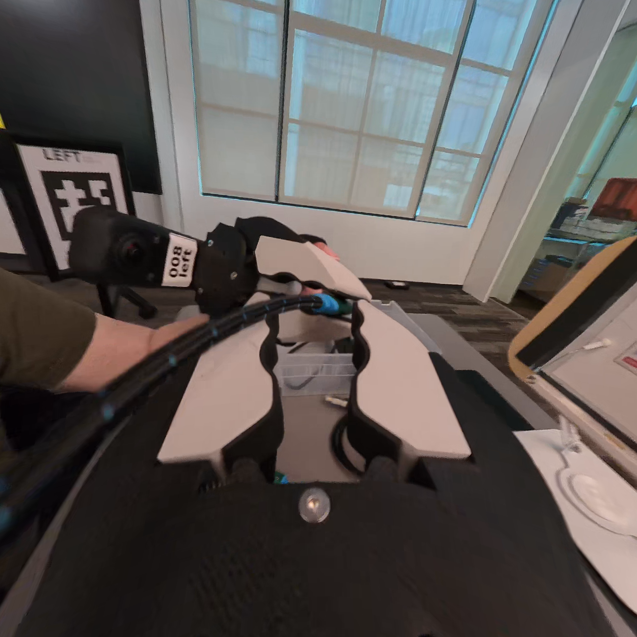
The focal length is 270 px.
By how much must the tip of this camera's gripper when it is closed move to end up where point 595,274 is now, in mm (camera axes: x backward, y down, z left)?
(-219, -52, -378)

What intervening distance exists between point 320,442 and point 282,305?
0.341m

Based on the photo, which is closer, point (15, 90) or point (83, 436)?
point (83, 436)

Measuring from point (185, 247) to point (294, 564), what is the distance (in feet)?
0.708

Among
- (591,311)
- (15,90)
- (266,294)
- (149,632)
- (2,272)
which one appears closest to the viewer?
(149,632)

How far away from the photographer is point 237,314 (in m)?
0.097

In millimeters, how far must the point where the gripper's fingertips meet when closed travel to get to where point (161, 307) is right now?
2278

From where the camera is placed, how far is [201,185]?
2.524 m

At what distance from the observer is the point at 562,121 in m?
2.399

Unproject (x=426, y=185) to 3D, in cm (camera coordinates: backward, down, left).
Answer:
(-289.3, -143.8, -116.9)

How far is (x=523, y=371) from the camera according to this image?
0.398 m

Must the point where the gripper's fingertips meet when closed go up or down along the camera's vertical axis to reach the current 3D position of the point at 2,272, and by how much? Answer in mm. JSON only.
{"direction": "up", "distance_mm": 43}

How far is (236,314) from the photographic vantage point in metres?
0.096

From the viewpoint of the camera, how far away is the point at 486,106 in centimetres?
262.6

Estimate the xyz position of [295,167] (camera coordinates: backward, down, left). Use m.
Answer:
(-2.598, -1.469, 0.221)

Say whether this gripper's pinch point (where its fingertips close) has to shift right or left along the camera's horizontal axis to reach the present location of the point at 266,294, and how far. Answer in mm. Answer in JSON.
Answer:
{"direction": "left", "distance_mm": 35}

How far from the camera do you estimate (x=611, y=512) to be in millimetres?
356

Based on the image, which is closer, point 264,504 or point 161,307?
point 264,504

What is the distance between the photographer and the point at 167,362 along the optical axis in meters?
0.069

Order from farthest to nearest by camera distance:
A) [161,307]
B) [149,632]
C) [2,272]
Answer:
[161,307]
[2,272]
[149,632]

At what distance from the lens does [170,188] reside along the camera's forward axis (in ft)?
7.825

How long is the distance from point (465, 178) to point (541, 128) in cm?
71.0

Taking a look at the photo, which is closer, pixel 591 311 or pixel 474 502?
pixel 474 502

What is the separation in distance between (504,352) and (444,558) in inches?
103.78

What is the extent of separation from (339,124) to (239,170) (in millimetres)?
1033

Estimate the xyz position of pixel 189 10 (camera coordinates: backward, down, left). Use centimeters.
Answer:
(-195.2, -224.7, 94.1)

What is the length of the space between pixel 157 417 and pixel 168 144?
293.0 centimetres
